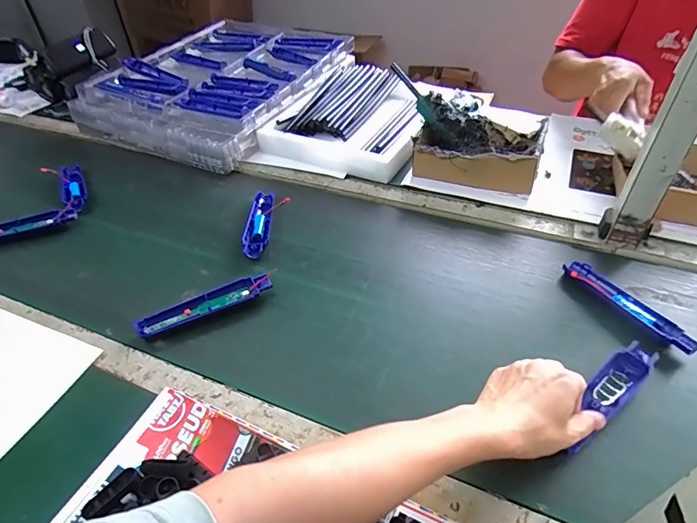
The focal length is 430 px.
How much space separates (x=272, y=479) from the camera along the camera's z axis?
0.245 meters

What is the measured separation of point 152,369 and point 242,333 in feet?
0.363

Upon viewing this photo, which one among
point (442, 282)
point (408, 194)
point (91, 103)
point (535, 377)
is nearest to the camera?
point (535, 377)

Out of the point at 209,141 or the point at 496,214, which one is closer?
the point at 496,214

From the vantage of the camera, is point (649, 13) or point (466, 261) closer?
point (466, 261)

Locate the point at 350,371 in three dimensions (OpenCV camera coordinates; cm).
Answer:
(0.3, 12.8, 49.9)

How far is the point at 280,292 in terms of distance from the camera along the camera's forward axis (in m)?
0.586

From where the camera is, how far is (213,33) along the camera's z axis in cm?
125.6

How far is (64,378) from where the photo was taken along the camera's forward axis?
1.591 ft

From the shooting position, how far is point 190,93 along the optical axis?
3.081ft

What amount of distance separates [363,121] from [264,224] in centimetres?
36.3

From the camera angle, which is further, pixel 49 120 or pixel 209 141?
pixel 49 120

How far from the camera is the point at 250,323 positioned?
553 mm

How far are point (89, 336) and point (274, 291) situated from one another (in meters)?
0.237

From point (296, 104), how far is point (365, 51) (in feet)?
5.228

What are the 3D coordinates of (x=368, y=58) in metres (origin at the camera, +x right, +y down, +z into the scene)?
(0.108, -1.111, 2.347)

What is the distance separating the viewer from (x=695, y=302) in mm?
566

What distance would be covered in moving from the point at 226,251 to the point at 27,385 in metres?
0.290

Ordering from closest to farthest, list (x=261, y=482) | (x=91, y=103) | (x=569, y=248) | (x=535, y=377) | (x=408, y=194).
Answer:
(x=261, y=482) → (x=535, y=377) → (x=569, y=248) → (x=408, y=194) → (x=91, y=103)

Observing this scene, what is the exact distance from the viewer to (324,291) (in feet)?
1.932

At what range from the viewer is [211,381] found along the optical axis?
484 millimetres

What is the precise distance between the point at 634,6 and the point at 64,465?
1.249 m

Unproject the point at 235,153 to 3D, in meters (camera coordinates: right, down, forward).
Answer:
(-0.218, -0.207, 0.820)
